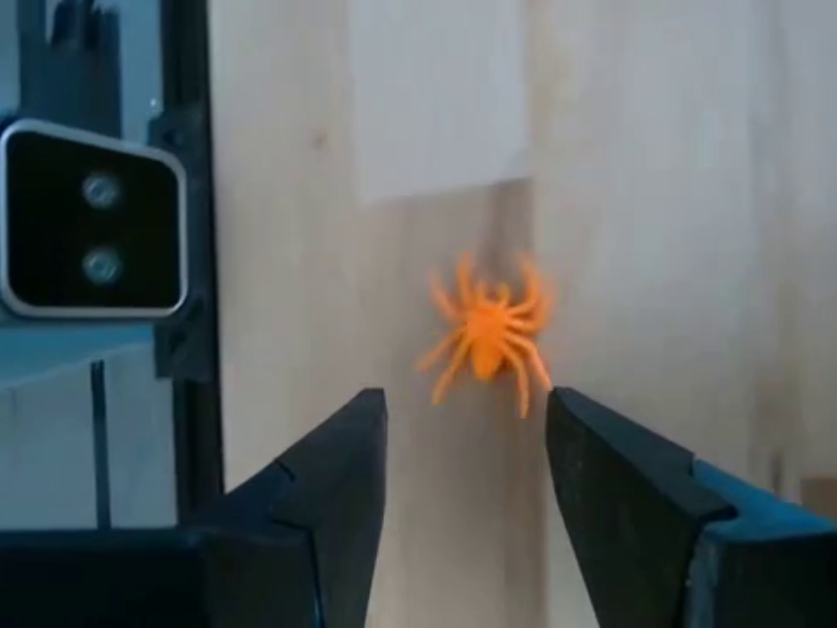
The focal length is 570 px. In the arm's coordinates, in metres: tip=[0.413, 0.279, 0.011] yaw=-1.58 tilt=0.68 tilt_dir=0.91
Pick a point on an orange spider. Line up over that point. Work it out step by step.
Orange spider: at (499, 325)
Going straight down, the gripper lands at: (504, 405)
Error right in the image ≈ 0.000 m
Error up in the image ≈ 0.017 m
Image right, in the arm's axes = (cos(yaw), sin(yaw)) = (cos(-1.58), sin(-1.58)) = (-0.009, -1.000)
Image up, in the arm's axes = (-sin(yaw), cos(yaw)) = (1.000, -0.009)
Move = error right × image right + error up × image up = 0.000 × (-0.009, -1.000) + 0.017 × (1.000, -0.009) = (0.017, 0.000) m
Goal = tip + move = (0.413, 0.279) + (0.017, 0.000) = (0.430, 0.279) m
Length of the move = √(0.017² + 0.000²) = 0.017 m
Lined up already (within 0.02 m)? 0.017 < 0.02, so yes
